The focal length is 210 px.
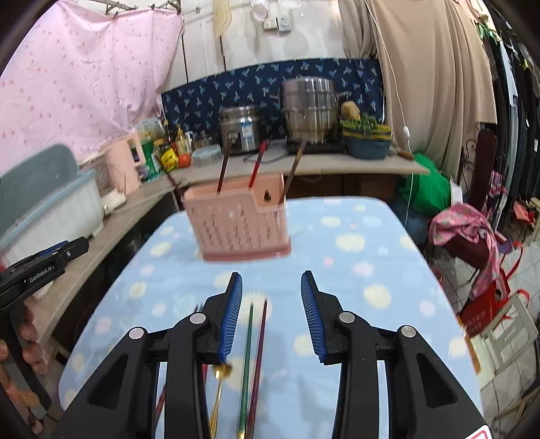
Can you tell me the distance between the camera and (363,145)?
2.515ft

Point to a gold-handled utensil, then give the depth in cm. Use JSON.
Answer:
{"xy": [218, 388], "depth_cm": 20.1}

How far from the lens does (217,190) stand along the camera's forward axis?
1.302 ft

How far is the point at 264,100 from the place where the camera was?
111.2 centimetres

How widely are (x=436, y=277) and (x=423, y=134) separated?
87.5 centimetres

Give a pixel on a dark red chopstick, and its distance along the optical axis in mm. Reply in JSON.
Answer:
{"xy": [260, 355], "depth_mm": 240}

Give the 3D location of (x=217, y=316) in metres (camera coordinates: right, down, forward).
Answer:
(-0.023, 0.038, 0.081)

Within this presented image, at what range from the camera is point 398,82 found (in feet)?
2.65

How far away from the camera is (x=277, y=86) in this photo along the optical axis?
3.447ft

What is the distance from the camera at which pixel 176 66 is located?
1046mm

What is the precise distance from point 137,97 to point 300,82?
940 millimetres

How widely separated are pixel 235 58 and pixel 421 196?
137.8 centimetres

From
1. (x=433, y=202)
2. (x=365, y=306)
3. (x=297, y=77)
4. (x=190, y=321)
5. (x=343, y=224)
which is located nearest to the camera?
(x=190, y=321)

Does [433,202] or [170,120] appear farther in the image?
[170,120]

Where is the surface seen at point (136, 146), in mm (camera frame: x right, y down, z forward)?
(-571, -341, 700)

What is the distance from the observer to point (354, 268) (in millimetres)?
347

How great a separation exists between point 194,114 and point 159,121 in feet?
0.85

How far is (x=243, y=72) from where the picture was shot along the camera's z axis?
3.301 ft
